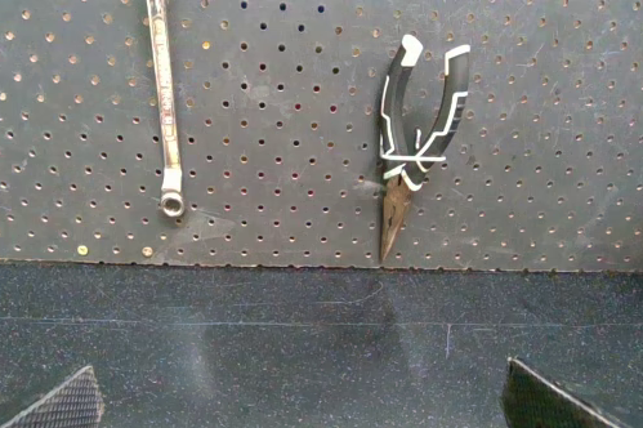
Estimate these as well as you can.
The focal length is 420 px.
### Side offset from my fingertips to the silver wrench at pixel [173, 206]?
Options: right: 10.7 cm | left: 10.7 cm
left: 10.7 cm

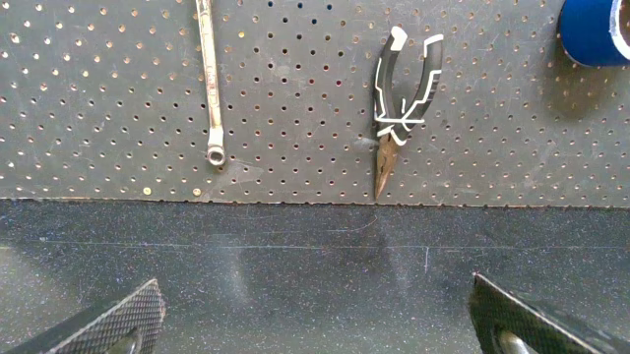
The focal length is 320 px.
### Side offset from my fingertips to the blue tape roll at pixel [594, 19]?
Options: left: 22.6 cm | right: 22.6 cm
right: 22.6 cm

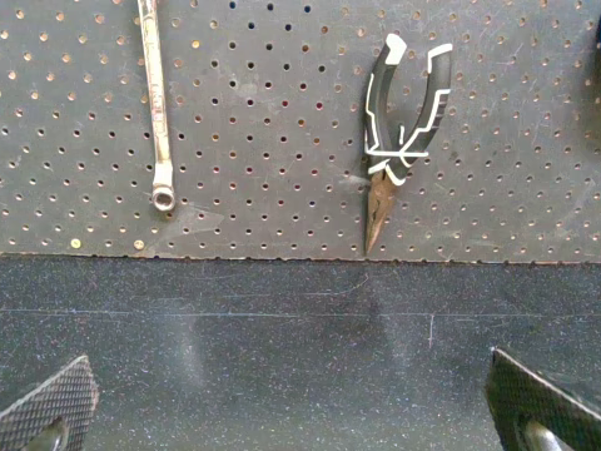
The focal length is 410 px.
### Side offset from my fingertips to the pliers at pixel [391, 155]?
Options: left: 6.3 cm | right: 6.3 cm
right: 6.3 cm

